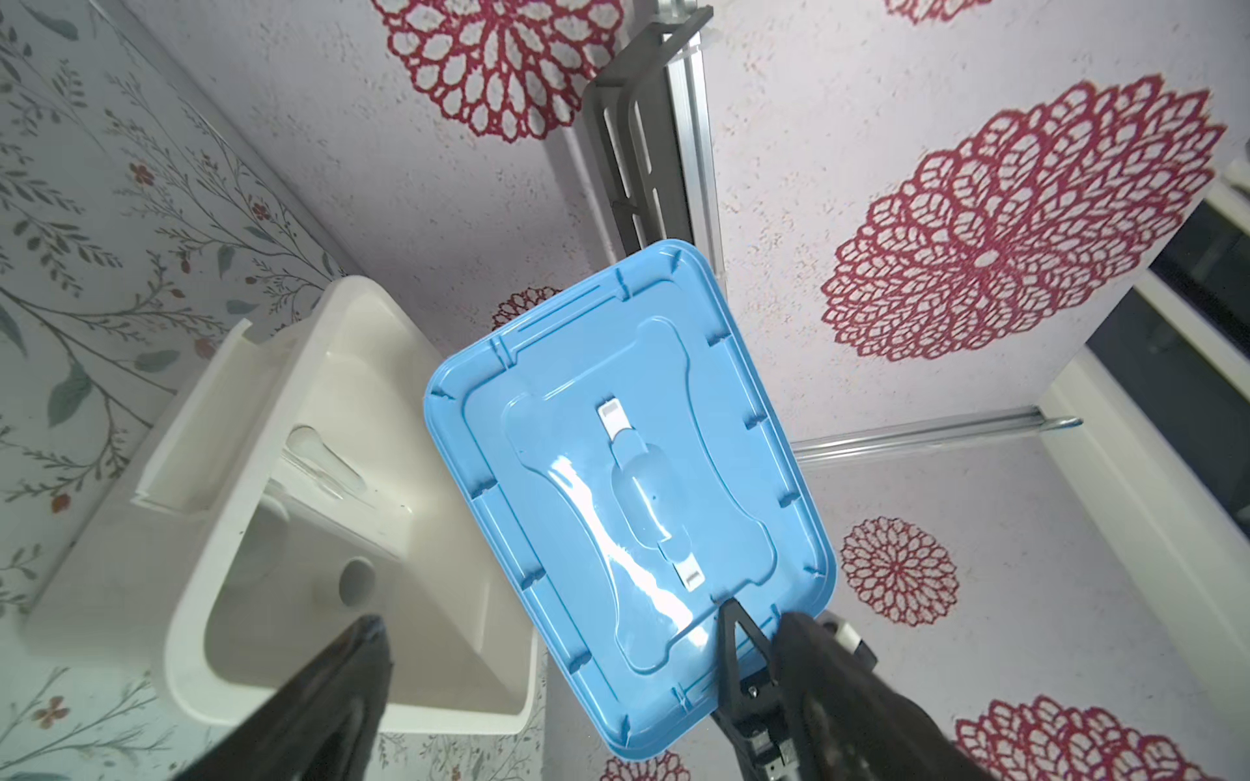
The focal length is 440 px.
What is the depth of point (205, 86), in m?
0.41
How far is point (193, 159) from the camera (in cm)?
37.4
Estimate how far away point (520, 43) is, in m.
0.39
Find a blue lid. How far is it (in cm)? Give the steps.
Pixel: (605, 429)
Edges: (543, 303), (716, 620)
Apparent size = √((716 - 543)² + (620 - 303)²) = 361 px
Physical size ≈ 28.4 cm
Distance = focal length × physical size / apparent size = 440 × 28.4 / 361 = 34.6 cm
